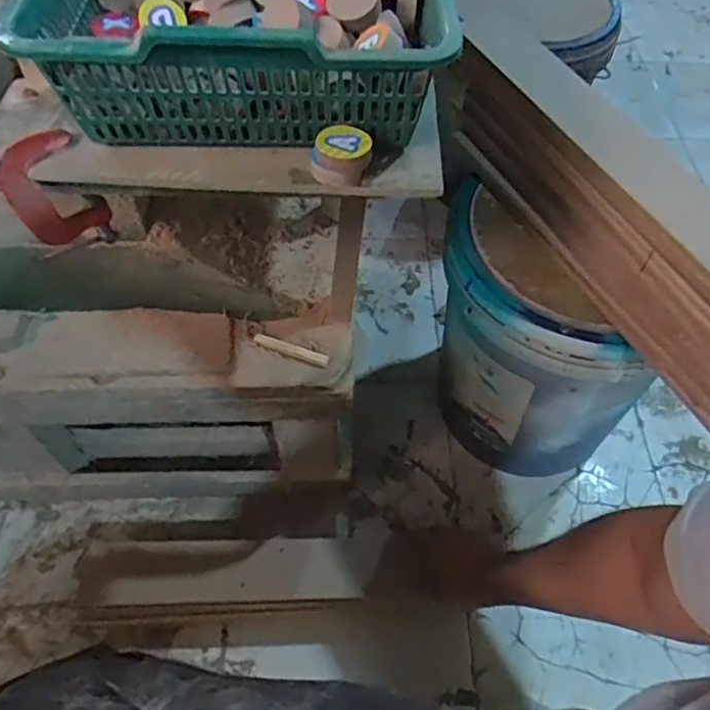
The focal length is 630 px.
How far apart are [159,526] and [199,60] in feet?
2.321

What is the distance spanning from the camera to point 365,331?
1.046m

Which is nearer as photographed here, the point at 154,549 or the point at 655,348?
the point at 655,348

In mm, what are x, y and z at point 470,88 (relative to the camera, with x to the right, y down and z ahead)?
(125, -291, 651)

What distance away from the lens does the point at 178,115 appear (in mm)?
353

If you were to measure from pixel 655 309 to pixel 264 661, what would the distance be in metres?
0.615

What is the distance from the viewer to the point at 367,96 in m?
0.337

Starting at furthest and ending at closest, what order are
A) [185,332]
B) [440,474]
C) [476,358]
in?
[440,474], [476,358], [185,332]

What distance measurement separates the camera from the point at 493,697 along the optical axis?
0.777 m

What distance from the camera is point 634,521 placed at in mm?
461

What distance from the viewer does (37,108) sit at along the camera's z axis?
40.6 centimetres

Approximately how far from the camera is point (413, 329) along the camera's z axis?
3.460 feet

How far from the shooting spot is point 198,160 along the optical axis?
1.220ft

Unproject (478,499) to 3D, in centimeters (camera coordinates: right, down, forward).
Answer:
(17.6, 20.1, 89.5)

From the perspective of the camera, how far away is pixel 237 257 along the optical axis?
603mm

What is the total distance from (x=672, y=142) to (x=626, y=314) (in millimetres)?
940

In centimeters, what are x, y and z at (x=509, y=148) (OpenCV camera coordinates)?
(16.2, -21.7, 62.9)

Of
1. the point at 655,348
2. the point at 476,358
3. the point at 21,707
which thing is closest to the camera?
the point at 21,707

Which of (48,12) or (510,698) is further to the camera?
(510,698)

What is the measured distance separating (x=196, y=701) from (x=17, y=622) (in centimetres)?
48.6

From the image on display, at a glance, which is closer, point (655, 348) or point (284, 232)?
point (655, 348)

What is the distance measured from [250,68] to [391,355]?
2.415 feet

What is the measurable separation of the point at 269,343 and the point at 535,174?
31.6 centimetres
